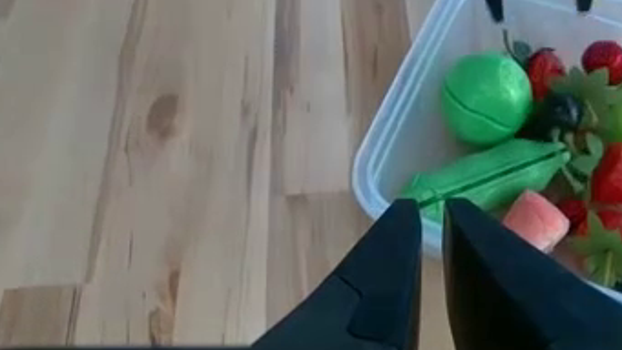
- Starting from the centre of the picture, which direction leads away from the green round fruit seen at x=487, y=84, right or left?
- left
- Suppose a fan blew on the pea pod seen at x=517, y=166 from the side that faces away from the centre of the picture. Which way would it get pushed, left or right?
- left
- If the pea pod seen at x=517, y=166 gets towed away from the middle of the image, which side goes first, left or right?
- right
